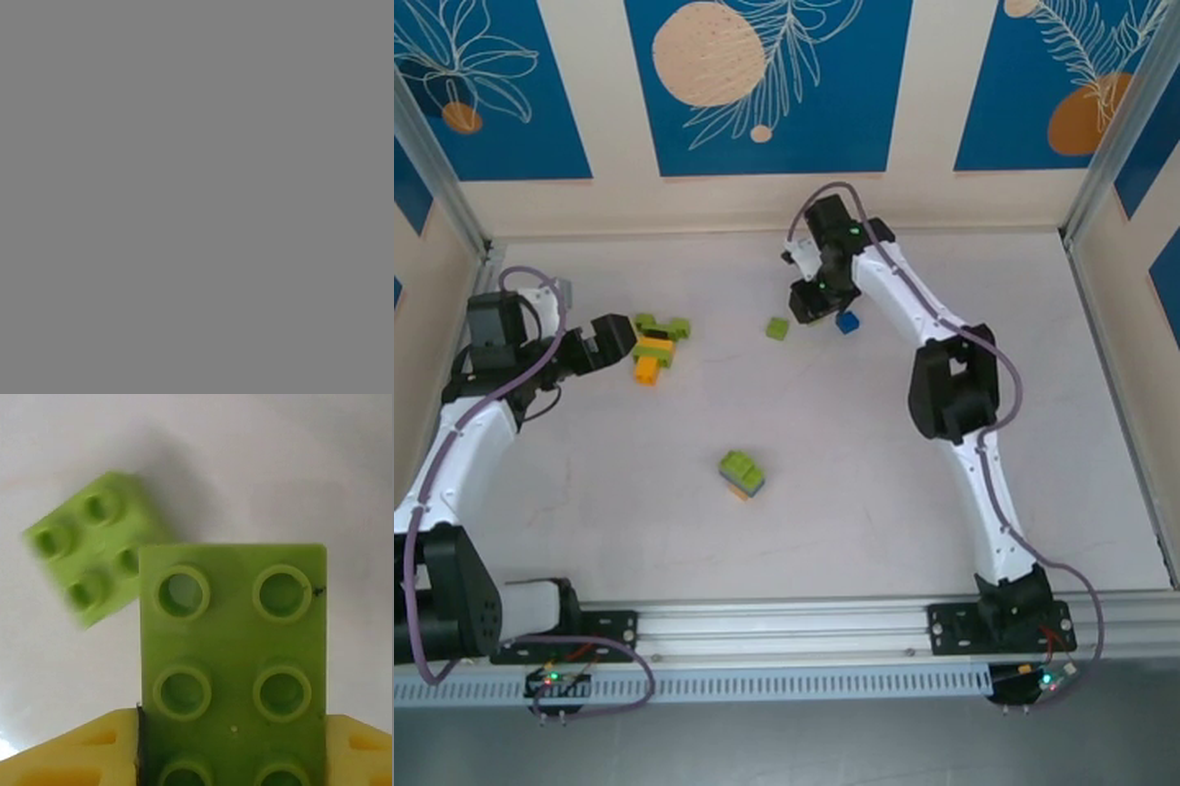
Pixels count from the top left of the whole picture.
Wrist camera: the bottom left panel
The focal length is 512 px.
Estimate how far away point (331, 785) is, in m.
0.068
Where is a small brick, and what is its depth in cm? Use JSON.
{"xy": [90, 549], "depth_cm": 13.3}
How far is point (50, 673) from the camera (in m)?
0.157
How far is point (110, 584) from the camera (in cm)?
13.3
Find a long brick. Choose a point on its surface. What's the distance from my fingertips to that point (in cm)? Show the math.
Where the fingertips would meet: at (234, 739), depth ~ 9.4 cm
Long brick: at (232, 650), depth ~ 8.1 cm
Forward = object depth - fingertip depth = 8.1 - 9.4 = -1.3 cm
Right of the fingertips ~ 0.0 cm
Down from the fingertips ~ -1.9 cm
Distance = sqrt(forward**2 + right**2 + down**2) = sqrt((-1.3)**2 + 0.0**2 + (-1.9)**2) = 2.3 cm
